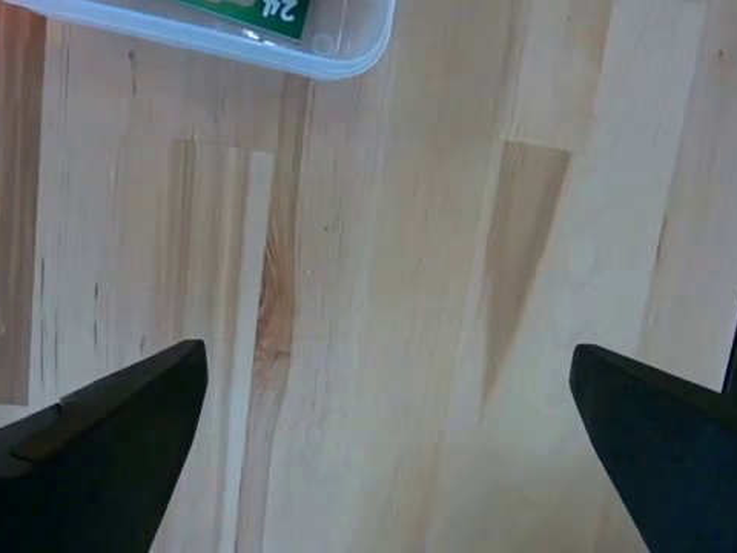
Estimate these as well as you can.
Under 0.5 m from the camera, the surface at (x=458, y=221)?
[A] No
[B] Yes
B
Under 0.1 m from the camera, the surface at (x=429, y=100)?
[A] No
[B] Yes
A
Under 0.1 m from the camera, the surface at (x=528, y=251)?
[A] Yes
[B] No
B
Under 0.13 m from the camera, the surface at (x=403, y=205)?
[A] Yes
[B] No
B
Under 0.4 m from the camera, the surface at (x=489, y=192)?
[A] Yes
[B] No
A
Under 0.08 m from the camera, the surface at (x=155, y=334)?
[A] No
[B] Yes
A
